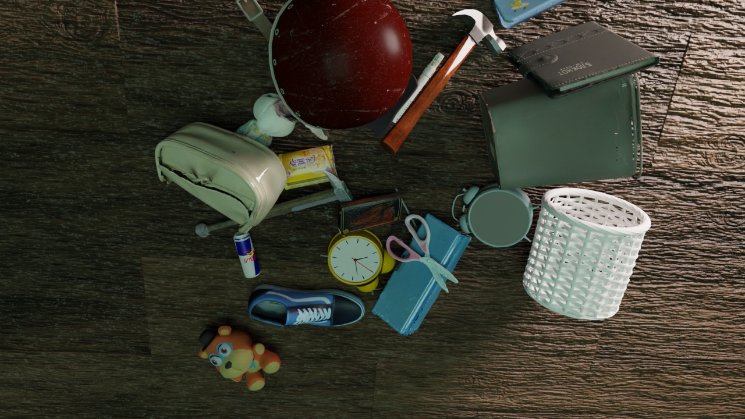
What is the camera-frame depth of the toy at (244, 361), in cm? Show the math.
Edges: (199, 336), (264, 380)
Physical size across the line of sight ≈ 16.9 cm
Apparent size = √((264 - 199)² + (380 - 336)²) = 78 px
Focal length ≈ 530 px
Distance from the camera = focal length · physical size / apparent size = 530 · 16.9 / 78 = 114.8 cm
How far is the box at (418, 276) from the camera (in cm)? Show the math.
Edges: (440, 220), (399, 334)
Physical size across the line of sight ≈ 24.4 cm
Apparent size = √((440 - 399)² + (334 - 220)²) = 121 px
Distance from the camera = focal length · physical size / apparent size = 530 · 24.4 / 121 = 106.9 cm
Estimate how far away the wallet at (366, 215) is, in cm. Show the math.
Edges: (339, 219), (401, 207)
Physical size across the line of sight ≈ 12.1 cm
Apparent size = √((401 - 339)² + (219 - 207)²) = 63 px
Distance from the camera = focal length · physical size / apparent size = 530 · 12.1 / 63 = 101.8 cm
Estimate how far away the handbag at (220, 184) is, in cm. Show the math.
Edges: (169, 135), (275, 203)
Physical size across the line of sight ≈ 21.5 cm
Apparent size = √((275 - 169)² + (203 - 135)²) = 126 px
Distance from the camera = focal length · physical size / apparent size = 530 · 21.5 / 126 = 90.4 cm
